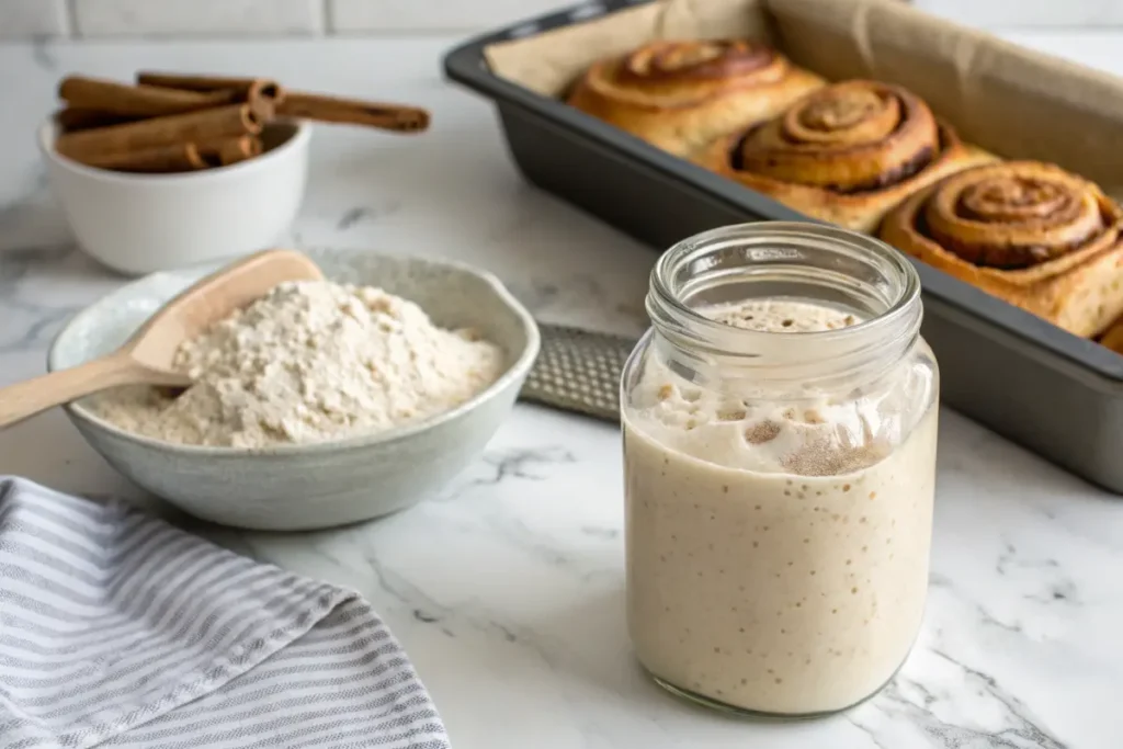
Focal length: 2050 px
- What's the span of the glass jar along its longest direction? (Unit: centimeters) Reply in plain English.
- Probably 12.7 cm.
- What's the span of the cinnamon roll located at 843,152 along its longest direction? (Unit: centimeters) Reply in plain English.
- Probably 10.9 cm.
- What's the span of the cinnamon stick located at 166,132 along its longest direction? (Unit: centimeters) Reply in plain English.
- Probably 8.1 cm.
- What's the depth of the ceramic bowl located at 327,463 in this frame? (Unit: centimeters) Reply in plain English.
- It's 58.3 cm away.
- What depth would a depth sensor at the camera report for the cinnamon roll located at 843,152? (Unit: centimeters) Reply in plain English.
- The cinnamon roll located at 843,152 sits about 75.6 cm away.
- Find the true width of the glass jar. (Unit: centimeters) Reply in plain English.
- My estimate is 8.1 cm.
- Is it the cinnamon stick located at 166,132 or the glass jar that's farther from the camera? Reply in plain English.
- Looks like the cinnamon stick.
